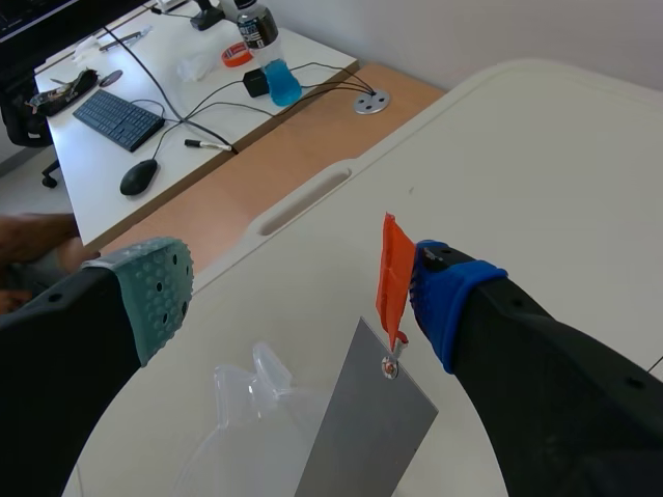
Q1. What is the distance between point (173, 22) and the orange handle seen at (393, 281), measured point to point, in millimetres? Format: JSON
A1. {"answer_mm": 1630}

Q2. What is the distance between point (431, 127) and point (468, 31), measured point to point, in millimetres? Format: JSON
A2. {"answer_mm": 349}

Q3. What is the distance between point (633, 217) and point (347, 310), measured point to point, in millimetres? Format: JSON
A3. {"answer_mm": 205}

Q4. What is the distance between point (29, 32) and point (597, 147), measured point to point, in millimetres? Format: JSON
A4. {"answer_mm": 1243}

